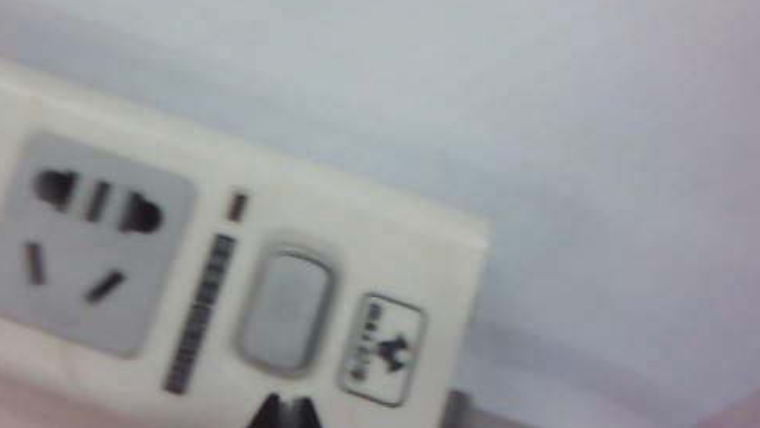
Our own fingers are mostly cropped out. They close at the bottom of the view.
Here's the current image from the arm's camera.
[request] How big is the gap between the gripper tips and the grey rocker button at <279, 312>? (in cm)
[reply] 4
